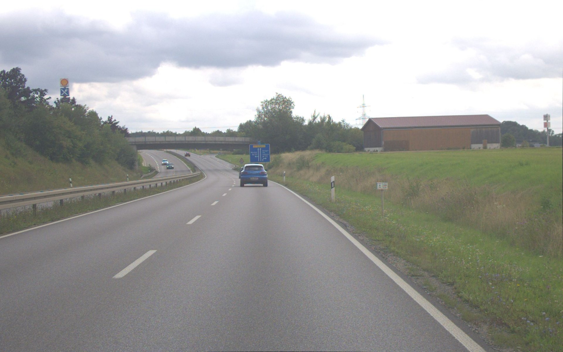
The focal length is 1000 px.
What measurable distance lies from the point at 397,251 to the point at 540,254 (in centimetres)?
377

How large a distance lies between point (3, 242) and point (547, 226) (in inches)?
423

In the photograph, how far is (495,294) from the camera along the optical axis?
37.2 feet

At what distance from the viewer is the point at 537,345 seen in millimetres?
8398

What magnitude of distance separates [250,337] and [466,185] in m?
28.5

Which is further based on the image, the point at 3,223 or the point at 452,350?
the point at 3,223

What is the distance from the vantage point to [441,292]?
11934mm

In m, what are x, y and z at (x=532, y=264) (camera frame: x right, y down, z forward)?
(3.99, 1.45, 15.86)

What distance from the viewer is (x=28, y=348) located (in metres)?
8.24

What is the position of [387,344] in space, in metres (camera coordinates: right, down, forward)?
(0.90, 1.43, 8.39)

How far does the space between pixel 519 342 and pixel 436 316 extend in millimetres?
1326

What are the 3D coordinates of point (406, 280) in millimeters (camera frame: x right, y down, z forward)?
(1632, 1383, 12948)

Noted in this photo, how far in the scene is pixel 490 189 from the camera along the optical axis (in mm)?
31413

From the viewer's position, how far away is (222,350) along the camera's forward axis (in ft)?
26.7

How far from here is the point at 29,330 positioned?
909cm

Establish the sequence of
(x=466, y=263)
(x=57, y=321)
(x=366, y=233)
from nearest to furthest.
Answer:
(x=57, y=321) < (x=466, y=263) < (x=366, y=233)

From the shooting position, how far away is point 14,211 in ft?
80.3

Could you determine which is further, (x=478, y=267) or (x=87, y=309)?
(x=478, y=267)

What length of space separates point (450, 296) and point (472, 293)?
0.26m

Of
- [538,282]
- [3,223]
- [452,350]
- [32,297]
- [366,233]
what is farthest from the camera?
[3,223]

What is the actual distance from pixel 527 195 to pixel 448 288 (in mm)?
15110

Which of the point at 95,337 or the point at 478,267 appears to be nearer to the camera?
the point at 95,337

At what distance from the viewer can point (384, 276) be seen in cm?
1340
